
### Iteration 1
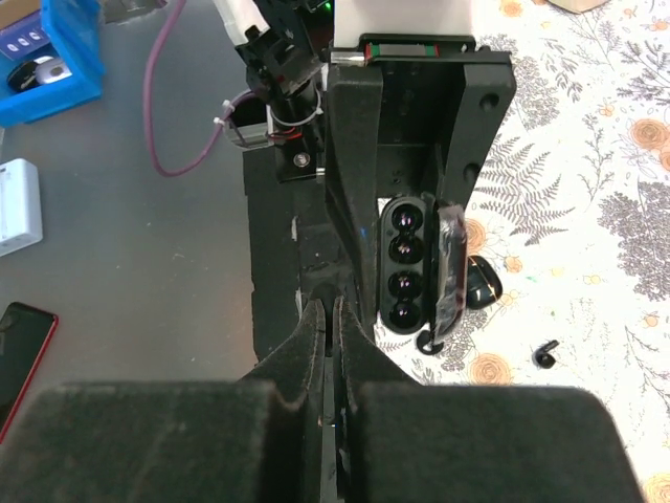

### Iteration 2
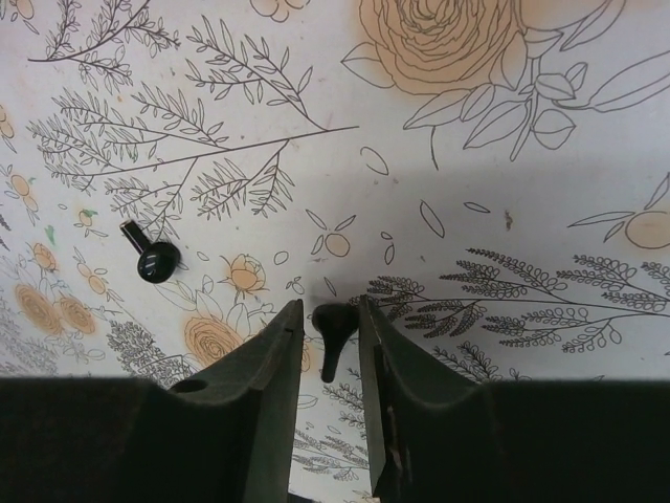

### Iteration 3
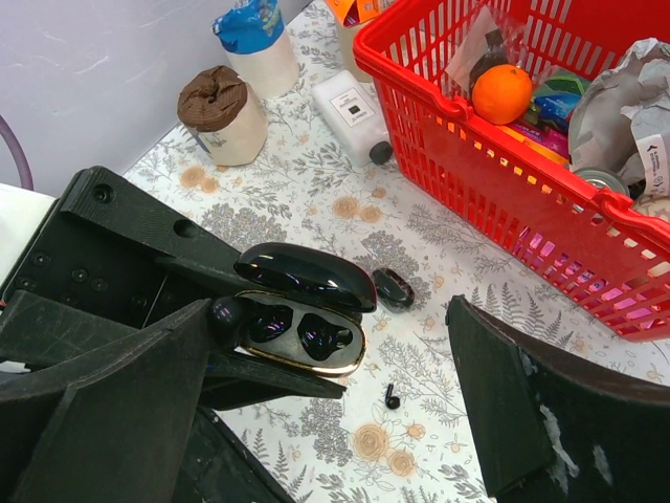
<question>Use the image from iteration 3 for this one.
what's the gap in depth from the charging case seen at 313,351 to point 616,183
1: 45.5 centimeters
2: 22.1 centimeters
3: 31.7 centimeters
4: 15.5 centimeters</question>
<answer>3</answer>
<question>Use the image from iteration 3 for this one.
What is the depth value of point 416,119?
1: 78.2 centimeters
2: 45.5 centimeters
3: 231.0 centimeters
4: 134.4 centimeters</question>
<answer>2</answer>
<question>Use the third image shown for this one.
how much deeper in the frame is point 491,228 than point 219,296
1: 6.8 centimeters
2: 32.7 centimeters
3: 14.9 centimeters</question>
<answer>2</answer>
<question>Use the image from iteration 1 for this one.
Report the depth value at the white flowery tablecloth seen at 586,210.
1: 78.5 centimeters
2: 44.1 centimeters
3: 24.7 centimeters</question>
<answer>2</answer>
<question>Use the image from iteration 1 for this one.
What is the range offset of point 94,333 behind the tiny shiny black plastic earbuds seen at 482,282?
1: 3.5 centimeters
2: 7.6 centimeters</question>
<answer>2</answer>
